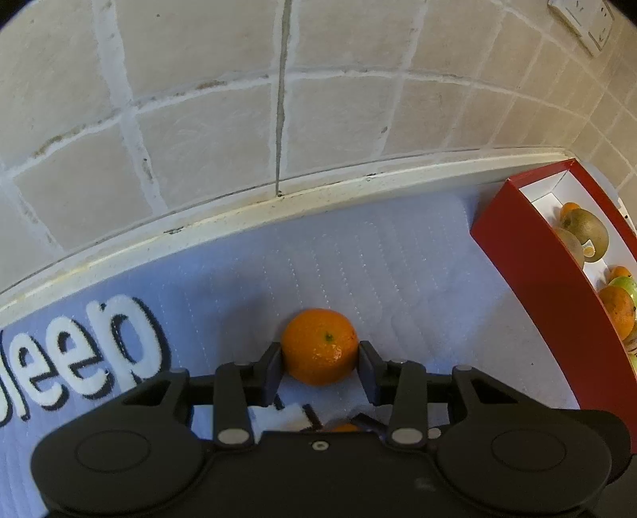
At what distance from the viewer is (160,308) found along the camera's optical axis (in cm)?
15.1

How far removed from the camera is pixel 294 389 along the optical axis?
15.1 centimetres

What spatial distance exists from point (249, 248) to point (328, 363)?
0.085 meters

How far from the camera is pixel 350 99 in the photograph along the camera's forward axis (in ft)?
0.477

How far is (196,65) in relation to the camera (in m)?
0.093

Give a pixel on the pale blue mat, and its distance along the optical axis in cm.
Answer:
(398, 270), 19.4 cm

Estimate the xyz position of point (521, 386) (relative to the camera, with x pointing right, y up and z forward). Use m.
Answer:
(0.144, -0.076, 0.165)

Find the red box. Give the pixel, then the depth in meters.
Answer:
(534, 278), 0.184 meters

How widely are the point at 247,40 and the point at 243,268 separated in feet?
0.409

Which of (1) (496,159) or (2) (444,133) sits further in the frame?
(1) (496,159)

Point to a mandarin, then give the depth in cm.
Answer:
(319, 346), 14.0 cm

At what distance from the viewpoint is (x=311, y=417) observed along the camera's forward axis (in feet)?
0.475

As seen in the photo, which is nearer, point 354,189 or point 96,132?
point 96,132

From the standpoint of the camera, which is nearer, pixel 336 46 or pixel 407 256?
pixel 336 46

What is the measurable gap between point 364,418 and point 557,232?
0.212 m

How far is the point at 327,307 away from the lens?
6.82 inches

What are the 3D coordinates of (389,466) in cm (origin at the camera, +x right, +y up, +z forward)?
(1.5, -3.8, 5.1)

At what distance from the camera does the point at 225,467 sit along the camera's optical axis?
5.0 centimetres

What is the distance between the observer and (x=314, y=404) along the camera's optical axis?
0.488 feet

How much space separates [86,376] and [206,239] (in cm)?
11.5
